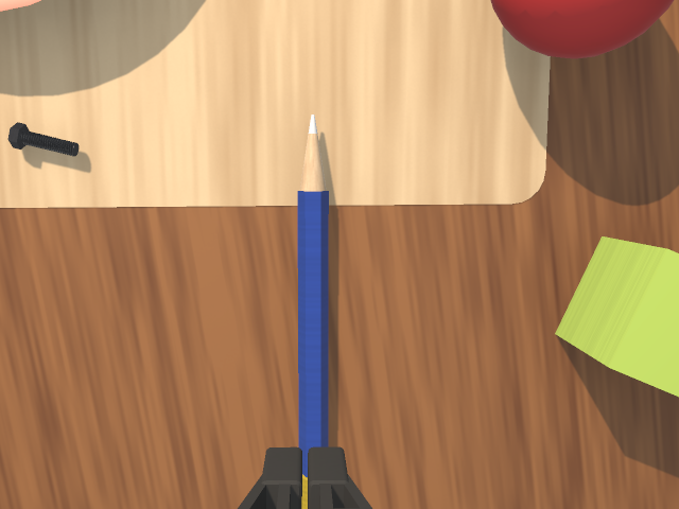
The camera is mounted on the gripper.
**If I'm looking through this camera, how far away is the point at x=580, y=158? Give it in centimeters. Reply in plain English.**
The depth is 21.5 centimetres.

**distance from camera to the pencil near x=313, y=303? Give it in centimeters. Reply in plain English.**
Roughly 20.5 centimetres from the viewpoint.

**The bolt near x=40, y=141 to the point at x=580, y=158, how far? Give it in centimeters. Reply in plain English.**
Estimated: 19.1 centimetres.

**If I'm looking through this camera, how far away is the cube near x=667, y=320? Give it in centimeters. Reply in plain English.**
18.2 centimetres.

